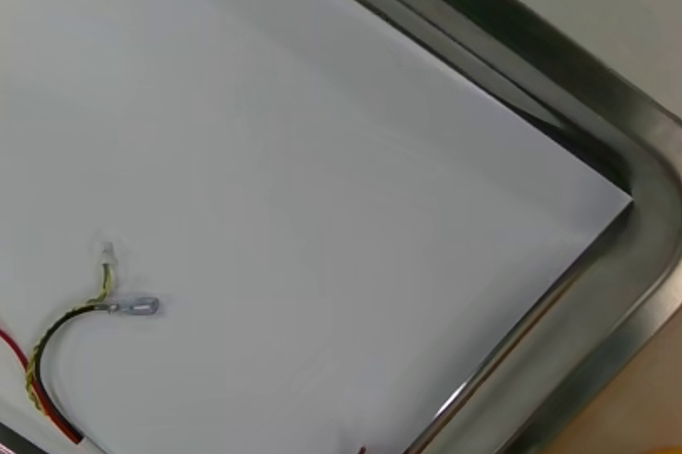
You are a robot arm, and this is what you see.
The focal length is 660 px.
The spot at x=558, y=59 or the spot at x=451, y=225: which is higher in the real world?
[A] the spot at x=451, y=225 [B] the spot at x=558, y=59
[B] the spot at x=558, y=59
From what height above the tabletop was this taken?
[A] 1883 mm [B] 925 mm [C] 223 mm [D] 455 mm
[C] 223 mm
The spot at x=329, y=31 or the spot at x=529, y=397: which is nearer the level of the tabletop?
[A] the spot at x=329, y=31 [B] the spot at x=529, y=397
[A] the spot at x=329, y=31
